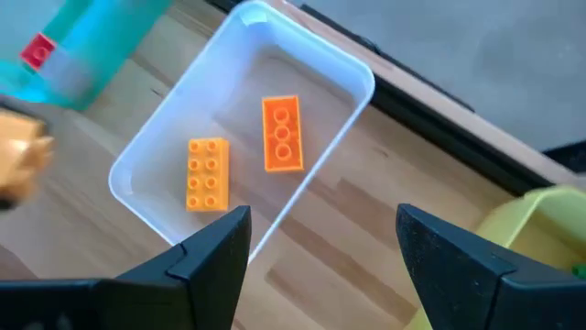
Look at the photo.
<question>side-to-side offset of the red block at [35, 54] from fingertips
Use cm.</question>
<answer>27.8cm left</answer>
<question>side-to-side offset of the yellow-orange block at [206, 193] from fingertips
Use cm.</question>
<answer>9.1cm left</answer>
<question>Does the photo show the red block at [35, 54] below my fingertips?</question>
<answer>no</answer>
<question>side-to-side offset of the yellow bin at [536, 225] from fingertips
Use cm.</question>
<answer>18.4cm right</answer>
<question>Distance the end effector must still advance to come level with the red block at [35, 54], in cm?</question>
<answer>22.2cm</answer>
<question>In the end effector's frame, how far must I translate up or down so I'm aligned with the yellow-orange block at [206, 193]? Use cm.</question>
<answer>5.7cm down</answer>
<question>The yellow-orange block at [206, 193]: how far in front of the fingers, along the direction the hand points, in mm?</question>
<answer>136mm</answer>
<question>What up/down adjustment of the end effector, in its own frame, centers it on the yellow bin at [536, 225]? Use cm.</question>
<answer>7.5cm down</answer>
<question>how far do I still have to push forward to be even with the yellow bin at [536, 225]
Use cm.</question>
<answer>11.4cm</answer>
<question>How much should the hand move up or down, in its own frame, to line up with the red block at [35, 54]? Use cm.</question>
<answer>5.6cm up</answer>
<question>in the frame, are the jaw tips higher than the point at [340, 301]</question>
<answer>yes</answer>
